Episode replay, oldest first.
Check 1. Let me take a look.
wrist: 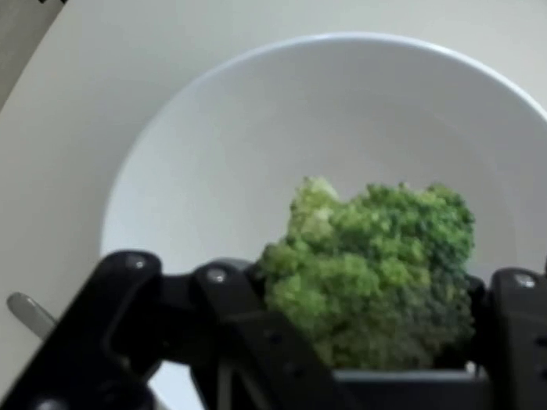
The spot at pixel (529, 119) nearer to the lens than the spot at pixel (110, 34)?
Yes
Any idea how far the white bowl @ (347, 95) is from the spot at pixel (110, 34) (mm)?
109
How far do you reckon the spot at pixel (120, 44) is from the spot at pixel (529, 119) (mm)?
168
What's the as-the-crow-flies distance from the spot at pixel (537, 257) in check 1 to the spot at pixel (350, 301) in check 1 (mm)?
142
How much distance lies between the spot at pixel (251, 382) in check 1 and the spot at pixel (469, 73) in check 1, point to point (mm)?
150
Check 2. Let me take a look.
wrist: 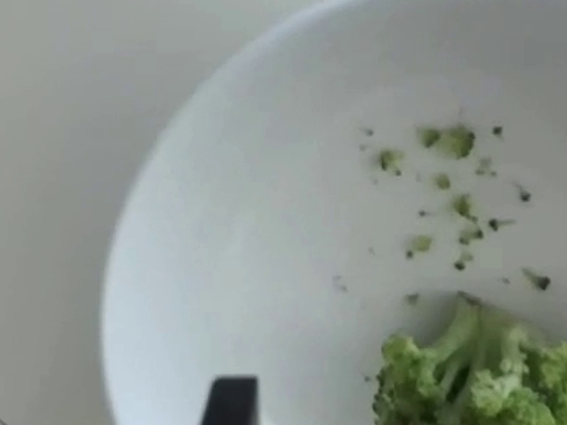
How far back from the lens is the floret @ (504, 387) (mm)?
254
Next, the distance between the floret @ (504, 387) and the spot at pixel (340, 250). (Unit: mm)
58
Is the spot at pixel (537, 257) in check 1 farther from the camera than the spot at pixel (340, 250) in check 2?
No
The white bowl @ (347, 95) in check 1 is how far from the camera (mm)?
234
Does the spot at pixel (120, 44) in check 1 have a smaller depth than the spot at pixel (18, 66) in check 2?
Yes
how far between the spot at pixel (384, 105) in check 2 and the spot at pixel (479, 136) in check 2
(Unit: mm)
27
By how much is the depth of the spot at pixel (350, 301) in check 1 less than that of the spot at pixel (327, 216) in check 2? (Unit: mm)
146
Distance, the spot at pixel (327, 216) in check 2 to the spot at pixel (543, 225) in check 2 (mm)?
58
